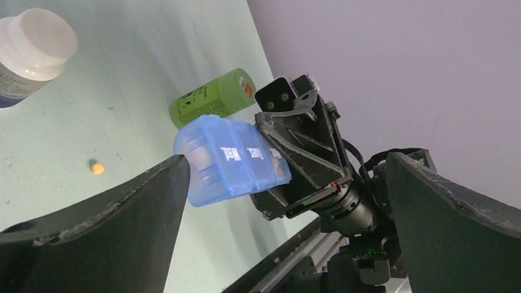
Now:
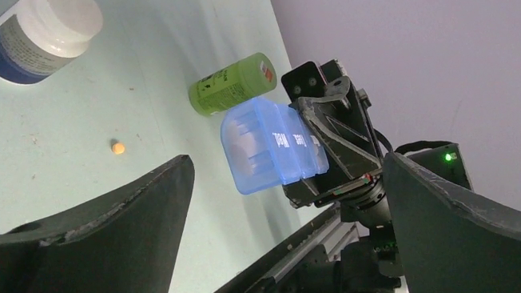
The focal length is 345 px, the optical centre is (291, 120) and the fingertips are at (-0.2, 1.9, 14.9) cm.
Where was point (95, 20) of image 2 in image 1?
[69, 43]
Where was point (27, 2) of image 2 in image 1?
out of view
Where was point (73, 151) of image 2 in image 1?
[50, 173]
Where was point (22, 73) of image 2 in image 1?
out of view
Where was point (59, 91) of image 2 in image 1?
[35, 114]
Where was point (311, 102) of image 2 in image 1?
[270, 117]
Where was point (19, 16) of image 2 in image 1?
out of view
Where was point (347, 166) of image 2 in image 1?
[312, 176]
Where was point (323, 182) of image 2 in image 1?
[290, 193]
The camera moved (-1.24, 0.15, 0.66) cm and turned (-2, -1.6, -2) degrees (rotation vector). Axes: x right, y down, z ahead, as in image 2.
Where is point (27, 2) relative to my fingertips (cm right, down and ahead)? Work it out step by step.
Same point in image 1: out of view, so can't triangulate
Depth by eye ≈ 22.8 cm
Right of the camera ≈ -17.7 cm
Down from the camera ≈ -7.9 cm
Offset = (right, down, depth) - fingertips = (-17.7, -7.9, 22.8) - (-0.2, 1.9, 14.9) = (-17.5, -9.8, 7.9) cm
Between the fingers? no
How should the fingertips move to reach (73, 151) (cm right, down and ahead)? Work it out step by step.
Same point in image 1: (50, 173)
Lens distortion: small
Corrected for the turn = (50, 173) rotated by (2, 1.6, 2) degrees = (64, 152)
Disparity in x = 64 - 73 = -9 px, too small to triangulate
Depth by eye ≈ 29.2 cm
Right of the camera ≈ -18.6 cm
Down from the camera ≈ 2.7 cm
Offset = (right, down, depth) - fingertips = (-18.6, 2.7, 29.2) - (-0.2, 1.9, 14.9) = (-18.4, 0.8, 14.3) cm
Between the fingers? no
